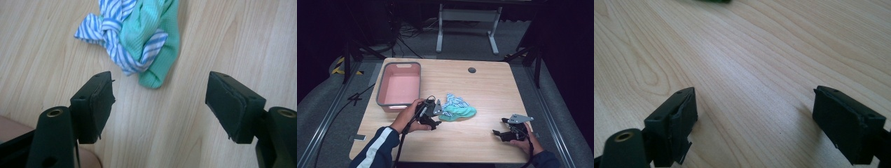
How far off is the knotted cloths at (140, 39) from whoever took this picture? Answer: ~15.3 centimeters.
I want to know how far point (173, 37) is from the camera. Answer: ~18.2 centimeters.
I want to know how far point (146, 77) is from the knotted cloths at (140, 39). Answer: ~4.5 centimeters.
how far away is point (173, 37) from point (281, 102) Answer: ~13.2 centimeters.
